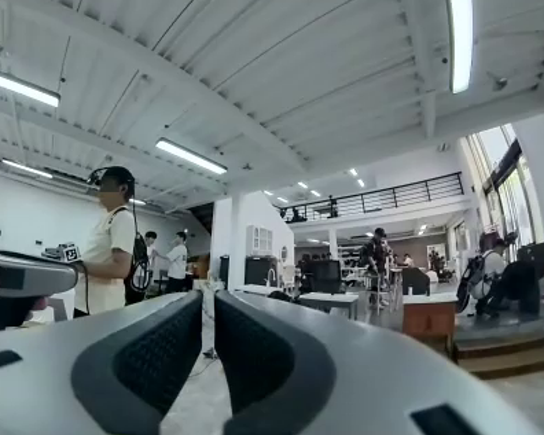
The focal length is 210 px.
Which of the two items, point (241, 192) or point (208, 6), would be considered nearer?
point (208, 6)

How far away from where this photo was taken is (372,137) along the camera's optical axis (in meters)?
2.97

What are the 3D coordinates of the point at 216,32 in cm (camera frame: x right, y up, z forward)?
(-33.9, 145.4, 121.1)

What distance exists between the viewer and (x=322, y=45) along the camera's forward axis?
4.812 feet

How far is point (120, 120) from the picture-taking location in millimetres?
2047

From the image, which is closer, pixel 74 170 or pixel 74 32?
pixel 74 32

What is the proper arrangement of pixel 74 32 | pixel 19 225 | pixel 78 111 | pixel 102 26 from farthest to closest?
1. pixel 19 225
2. pixel 78 111
3. pixel 102 26
4. pixel 74 32

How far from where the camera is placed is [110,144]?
2.46m

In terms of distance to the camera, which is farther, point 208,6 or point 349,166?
point 349,166

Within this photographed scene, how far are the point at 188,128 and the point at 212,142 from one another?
0.47 metres

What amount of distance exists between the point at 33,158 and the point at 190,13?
436.7 centimetres

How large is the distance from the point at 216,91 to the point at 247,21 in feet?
2.76

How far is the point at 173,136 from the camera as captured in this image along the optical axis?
2614mm

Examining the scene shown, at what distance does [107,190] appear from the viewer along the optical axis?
3.158 ft

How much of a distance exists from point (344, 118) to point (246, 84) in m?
1.35

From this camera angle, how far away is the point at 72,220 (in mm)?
3619

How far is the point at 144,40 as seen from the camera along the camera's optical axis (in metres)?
1.11

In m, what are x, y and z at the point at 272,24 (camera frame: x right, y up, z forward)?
(0.111, 1.453, 1.220)

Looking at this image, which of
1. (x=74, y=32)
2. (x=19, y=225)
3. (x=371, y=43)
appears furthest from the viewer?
(x=19, y=225)

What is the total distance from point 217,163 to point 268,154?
0.88m

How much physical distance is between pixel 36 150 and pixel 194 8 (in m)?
4.29

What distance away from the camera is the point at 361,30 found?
132.0 centimetres

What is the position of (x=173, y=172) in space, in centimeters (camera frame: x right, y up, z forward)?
(-182.1, 84.7, 351.3)
